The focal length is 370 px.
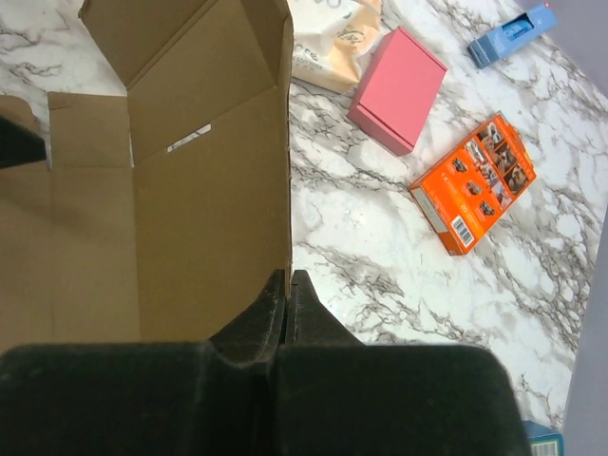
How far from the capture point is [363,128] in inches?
16.29

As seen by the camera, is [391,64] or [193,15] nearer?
[193,15]

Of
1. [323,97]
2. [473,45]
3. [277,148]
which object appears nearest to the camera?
[277,148]

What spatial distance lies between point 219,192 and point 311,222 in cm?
17.8

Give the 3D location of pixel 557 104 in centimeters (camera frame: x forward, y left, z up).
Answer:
(57.3, -38.9, 19.6)

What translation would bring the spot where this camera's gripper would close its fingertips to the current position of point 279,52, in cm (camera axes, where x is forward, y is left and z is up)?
(1.4, 0.6, 9.7)

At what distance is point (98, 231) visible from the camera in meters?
0.292

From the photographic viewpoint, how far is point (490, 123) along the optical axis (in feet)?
1.536

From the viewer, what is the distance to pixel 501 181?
0.459m

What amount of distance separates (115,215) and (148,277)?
0.061 meters

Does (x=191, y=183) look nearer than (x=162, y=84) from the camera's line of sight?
Yes

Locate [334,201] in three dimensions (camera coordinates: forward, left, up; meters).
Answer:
(0.392, -0.030, 0.029)

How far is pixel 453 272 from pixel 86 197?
1.270ft

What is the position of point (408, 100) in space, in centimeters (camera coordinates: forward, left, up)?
(41.8, -11.5, 14.6)

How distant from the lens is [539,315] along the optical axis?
49.0 centimetres

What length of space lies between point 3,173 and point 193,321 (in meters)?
0.191

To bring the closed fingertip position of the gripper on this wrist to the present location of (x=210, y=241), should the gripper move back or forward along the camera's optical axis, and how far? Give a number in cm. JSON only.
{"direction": "forward", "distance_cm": 6.6}

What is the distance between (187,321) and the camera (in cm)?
23.5

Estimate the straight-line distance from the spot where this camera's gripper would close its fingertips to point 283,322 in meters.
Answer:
0.055

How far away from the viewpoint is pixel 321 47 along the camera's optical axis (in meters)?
0.349

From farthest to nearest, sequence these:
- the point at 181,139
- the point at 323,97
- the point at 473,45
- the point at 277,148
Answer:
the point at 473,45 → the point at 323,97 → the point at 181,139 → the point at 277,148

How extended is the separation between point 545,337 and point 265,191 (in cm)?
48.7

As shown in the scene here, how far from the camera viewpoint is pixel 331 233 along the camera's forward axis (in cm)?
38.5

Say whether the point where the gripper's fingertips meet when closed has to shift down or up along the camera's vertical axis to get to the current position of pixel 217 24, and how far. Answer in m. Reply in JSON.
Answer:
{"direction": "up", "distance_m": 0.131}

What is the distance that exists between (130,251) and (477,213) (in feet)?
1.215

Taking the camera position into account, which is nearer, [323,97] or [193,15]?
[193,15]

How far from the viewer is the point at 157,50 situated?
9.83 inches
